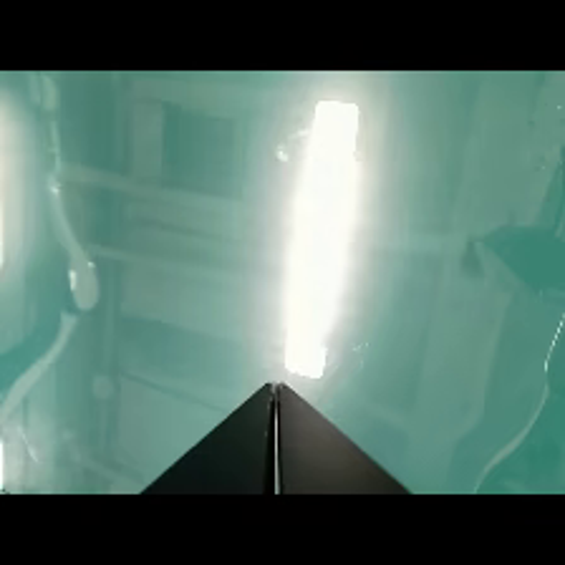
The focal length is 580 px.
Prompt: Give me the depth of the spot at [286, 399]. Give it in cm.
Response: roughly 15.6 cm

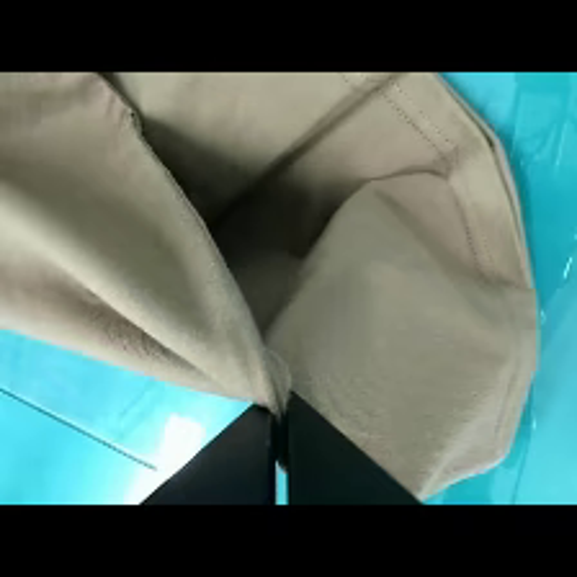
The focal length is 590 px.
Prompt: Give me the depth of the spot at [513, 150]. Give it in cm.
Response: roughly 25.6 cm

